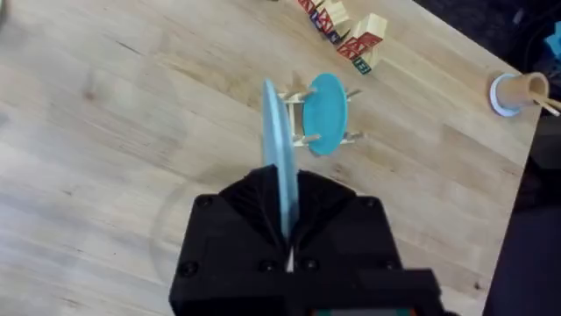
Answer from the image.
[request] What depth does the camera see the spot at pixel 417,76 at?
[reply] Roughly 580 millimeters.
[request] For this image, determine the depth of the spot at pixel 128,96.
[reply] Roughly 443 millimeters.
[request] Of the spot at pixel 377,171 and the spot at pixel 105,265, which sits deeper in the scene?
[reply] The spot at pixel 377,171.
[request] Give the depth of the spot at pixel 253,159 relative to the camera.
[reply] Roughly 488 millimeters.
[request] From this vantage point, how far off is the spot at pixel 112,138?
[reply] Roughly 435 millimeters.
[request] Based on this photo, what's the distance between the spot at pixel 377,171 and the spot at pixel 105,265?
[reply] Roughly 431 millimeters.
